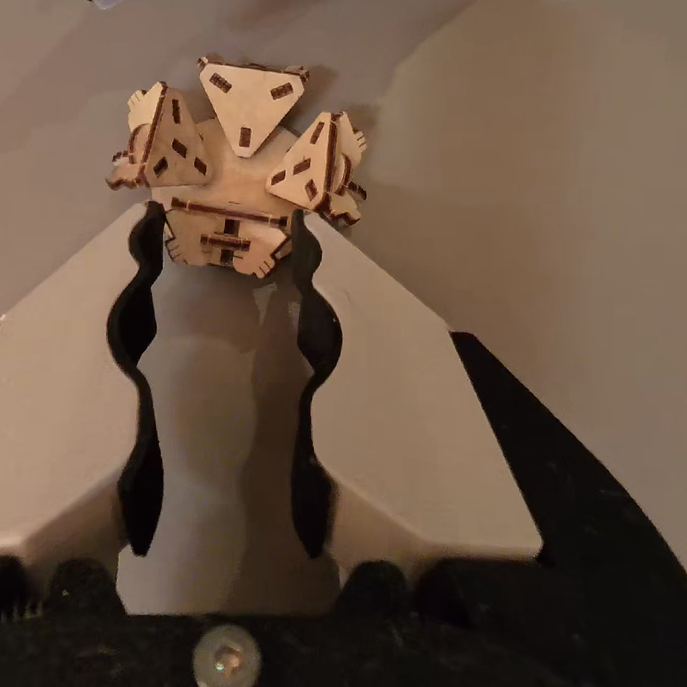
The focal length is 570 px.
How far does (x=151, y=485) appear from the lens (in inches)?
2.78

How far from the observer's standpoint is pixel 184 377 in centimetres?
16.3

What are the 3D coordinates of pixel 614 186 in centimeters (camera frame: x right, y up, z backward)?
(8.5, 5.4, -20.3)

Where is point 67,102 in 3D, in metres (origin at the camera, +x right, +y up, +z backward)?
(-0.092, 0.080, -0.167)

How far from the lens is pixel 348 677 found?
0.178 ft

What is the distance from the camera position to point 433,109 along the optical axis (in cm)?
19.5

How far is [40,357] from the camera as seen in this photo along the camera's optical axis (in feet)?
0.27

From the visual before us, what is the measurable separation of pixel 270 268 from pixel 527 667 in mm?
118

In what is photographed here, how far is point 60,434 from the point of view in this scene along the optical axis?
72 millimetres

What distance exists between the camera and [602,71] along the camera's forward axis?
0.21 meters

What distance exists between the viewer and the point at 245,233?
15.8 centimetres

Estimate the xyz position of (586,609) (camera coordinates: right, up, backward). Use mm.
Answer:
(23, -26, -68)

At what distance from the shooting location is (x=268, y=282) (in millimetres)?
173
